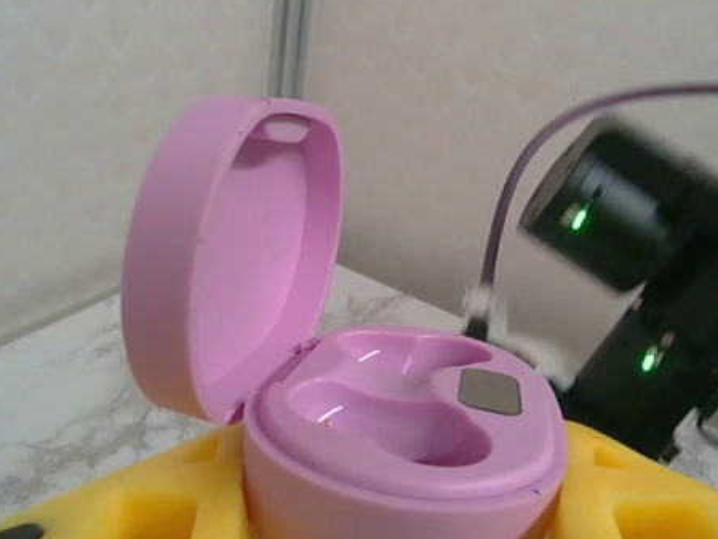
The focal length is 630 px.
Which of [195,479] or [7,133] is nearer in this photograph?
[195,479]

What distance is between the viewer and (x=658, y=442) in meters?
0.289

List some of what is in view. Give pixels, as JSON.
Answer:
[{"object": "pink case", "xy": [402, 450]}]

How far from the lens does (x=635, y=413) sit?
0.288 metres

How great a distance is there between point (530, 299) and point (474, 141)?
0.687ft

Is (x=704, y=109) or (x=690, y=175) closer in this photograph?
(x=690, y=175)

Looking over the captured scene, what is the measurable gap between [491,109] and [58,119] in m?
0.453

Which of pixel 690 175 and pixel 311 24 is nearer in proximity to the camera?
pixel 690 175

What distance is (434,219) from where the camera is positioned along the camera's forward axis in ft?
2.673

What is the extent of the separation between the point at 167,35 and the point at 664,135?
1.731 feet

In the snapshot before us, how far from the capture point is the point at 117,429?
1.706 ft

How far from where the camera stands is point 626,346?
296 millimetres

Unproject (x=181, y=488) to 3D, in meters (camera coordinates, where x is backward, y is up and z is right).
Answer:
(-0.072, -0.025, -0.020)

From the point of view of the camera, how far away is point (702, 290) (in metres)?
0.275

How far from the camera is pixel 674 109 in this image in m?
0.620

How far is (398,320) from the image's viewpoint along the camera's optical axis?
2.389ft

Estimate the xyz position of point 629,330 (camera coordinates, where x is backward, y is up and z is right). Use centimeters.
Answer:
(-29.9, -3.0, 13.2)

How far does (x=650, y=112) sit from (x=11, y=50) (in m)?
0.595
